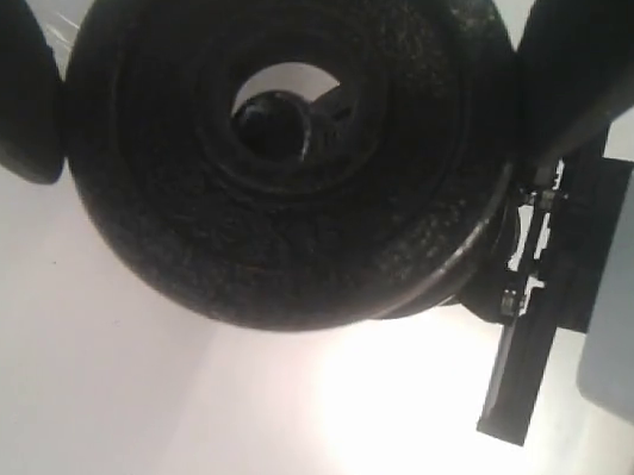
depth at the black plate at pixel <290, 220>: 94 mm.
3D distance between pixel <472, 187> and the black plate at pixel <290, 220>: 29 mm.
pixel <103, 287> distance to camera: 249 mm.
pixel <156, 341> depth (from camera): 274 mm.
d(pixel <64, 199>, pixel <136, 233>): 151 mm.
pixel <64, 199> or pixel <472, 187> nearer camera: Pixel <472, 187>.
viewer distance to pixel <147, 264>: 95 mm.
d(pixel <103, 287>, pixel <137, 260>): 166 mm.
